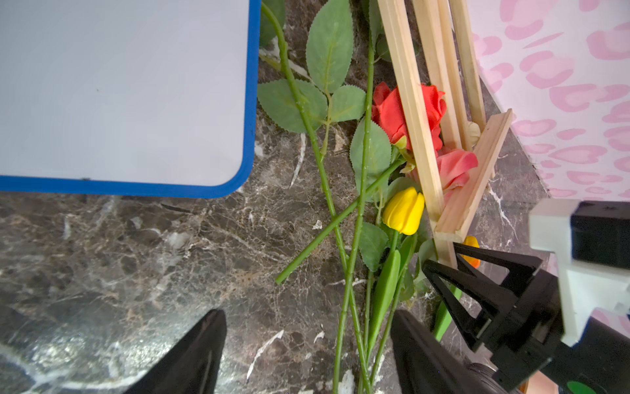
Query: What gripper opening do I need for the yellow tulip at x=405, y=206? Answer in a sentence.
Result: To grasp the yellow tulip at x=405, y=206, the gripper must open about 3.4 cm.
Query: Work out how far the blue-framed whiteboard at x=128, y=79 is from the yellow tulip at x=405, y=206. Answer in a sentence.
Result: The estimated distance from the yellow tulip at x=405, y=206 to the blue-framed whiteboard at x=128, y=79 is 21.8 cm.
Query: The yellow tulip at x=405, y=206 is how far from the camera? Answer in a sentence.
Result: The range from the camera to the yellow tulip at x=405, y=206 is 21.5 cm.
